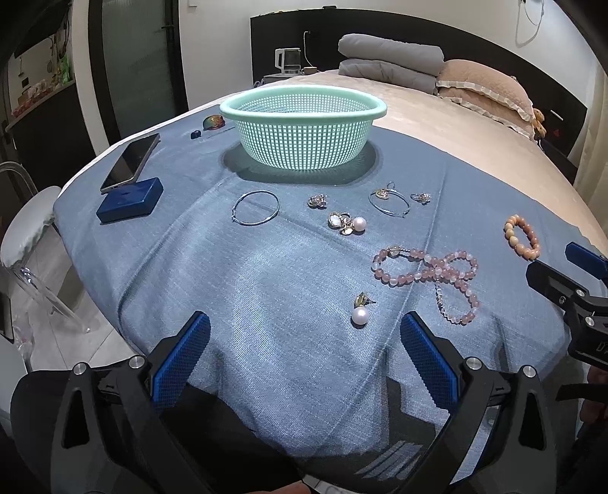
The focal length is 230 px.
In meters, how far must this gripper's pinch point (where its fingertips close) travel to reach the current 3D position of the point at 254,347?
0.042

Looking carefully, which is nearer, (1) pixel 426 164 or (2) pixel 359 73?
(1) pixel 426 164

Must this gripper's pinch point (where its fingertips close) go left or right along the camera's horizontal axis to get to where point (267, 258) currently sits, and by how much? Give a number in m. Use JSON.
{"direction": "left", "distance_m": 0.027}

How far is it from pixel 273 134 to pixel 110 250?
0.215 m

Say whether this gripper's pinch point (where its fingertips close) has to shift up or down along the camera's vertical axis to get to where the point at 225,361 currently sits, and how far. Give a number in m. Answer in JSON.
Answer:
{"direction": "down", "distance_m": 0.038}

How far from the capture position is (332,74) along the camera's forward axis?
112.1 centimetres

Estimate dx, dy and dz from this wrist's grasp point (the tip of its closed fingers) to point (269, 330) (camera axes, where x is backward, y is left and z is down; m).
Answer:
(-0.013, 0.021, 0.018)

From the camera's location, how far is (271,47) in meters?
1.517

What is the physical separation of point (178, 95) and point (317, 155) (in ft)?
5.681

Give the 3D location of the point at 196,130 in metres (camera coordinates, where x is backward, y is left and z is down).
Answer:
(-0.393, 0.214, -0.235)

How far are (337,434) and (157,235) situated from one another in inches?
8.84

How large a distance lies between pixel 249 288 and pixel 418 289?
12.2cm

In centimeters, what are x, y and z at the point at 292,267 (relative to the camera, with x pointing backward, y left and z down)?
(-17.1, 0.8, 1.5)

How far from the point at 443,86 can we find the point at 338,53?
877 millimetres

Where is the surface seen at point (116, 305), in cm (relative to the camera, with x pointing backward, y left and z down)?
(-16.1, 17.2, 5.3)

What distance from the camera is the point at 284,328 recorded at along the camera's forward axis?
144mm

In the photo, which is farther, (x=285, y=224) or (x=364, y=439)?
(x=285, y=224)

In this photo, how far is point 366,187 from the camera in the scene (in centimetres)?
23.8

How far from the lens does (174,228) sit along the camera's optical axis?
0.201 metres

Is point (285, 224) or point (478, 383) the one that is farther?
point (285, 224)

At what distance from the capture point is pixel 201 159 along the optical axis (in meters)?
0.290

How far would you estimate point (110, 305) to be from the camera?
16.4cm

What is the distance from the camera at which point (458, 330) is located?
0.427ft

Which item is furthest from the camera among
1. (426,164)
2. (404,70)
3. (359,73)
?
(359,73)

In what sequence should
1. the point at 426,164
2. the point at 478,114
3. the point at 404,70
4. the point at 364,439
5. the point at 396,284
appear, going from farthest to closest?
the point at 404,70
the point at 478,114
the point at 426,164
the point at 396,284
the point at 364,439

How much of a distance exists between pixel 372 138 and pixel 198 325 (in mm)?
355

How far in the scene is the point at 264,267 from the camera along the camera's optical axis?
0.564 feet
